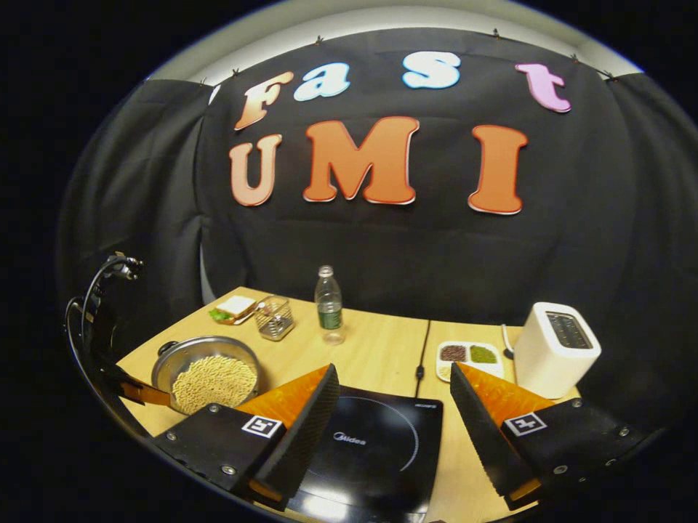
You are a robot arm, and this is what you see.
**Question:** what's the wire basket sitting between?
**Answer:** It's between the sandwich and the bottle.

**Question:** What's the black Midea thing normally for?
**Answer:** It's a cooktop, used for heating pots and pans to cook food.

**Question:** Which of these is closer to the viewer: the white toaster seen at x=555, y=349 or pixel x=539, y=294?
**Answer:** The white toaster seen at x=555, y=349 sits closer.

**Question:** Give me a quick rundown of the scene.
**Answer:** A fisheye view shows a wooden table in front of a black curtain with big colourful letters on it. On the table are a pan of yellowish beans or grains, a sandwich, a small wire basket, a bottle, a divided dish, a white appliance and a black cooktop. Two orange and black gripper fingers reach in from the bottom.

